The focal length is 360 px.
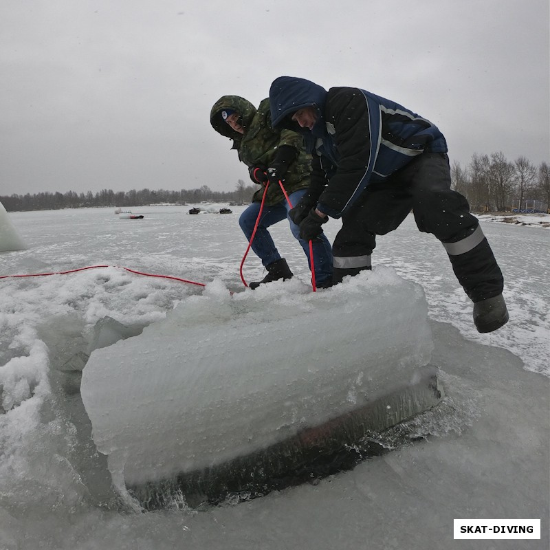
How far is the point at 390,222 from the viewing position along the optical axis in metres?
1.95

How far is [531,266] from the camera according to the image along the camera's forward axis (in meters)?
3.84

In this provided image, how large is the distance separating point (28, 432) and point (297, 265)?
3.03 m

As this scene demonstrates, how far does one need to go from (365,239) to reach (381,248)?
3.58m

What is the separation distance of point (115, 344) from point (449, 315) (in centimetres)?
197

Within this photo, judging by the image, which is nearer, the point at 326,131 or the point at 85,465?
the point at 85,465

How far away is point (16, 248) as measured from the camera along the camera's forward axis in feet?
17.7

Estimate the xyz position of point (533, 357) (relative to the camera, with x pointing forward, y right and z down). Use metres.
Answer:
(1.63, 1.19, 0.38)

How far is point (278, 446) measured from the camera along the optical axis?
1026 millimetres

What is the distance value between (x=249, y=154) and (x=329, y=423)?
2242 millimetres

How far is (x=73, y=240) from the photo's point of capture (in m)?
6.51

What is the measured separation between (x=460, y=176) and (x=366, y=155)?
59050 mm

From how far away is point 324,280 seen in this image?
8.19ft

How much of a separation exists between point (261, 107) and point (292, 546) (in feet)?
8.71

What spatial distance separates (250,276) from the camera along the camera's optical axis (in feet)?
11.5

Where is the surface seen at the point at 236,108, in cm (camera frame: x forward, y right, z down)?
(265, -29, -124)

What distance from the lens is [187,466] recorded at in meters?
0.95

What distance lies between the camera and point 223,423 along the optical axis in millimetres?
973

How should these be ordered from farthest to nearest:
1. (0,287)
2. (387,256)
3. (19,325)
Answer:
(387,256), (0,287), (19,325)

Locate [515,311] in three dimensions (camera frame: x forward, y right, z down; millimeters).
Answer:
(2264, 1528, 230)

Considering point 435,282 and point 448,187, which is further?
point 435,282

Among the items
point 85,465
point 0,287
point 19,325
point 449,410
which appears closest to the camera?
point 85,465

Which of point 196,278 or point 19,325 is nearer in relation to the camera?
point 19,325
